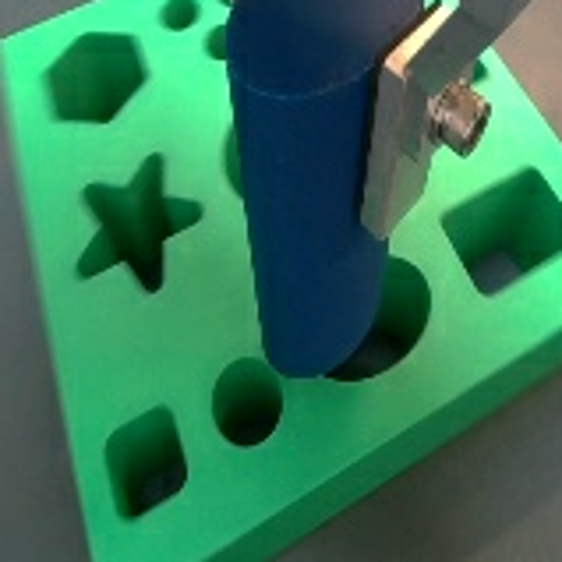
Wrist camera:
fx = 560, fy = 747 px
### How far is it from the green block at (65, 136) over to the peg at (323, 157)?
18.3cm

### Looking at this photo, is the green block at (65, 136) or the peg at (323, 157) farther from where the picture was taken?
the green block

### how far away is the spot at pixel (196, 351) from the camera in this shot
21.6cm

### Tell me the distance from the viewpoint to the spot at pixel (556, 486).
23.9cm

